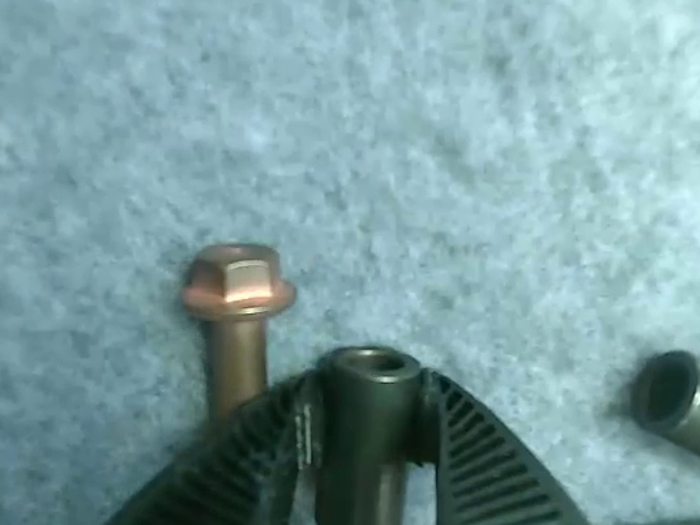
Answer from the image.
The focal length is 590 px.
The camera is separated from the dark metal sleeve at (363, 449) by 106 mm.
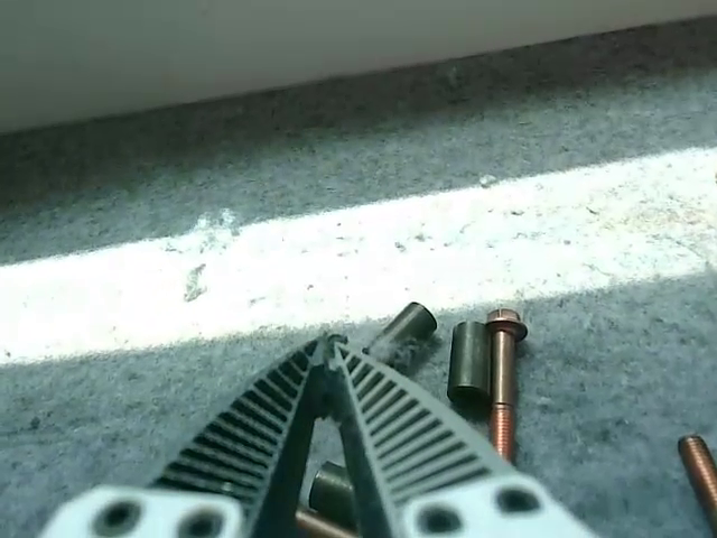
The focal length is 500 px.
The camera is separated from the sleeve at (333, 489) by 188 mm.
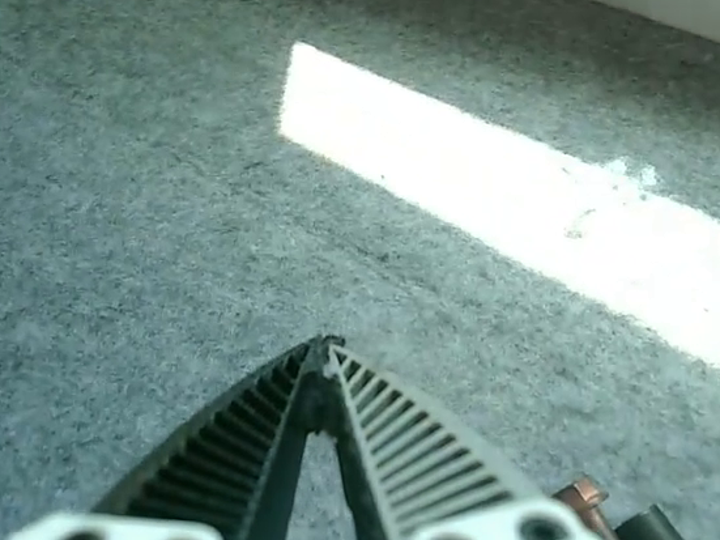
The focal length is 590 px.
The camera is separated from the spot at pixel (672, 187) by 315 mm.
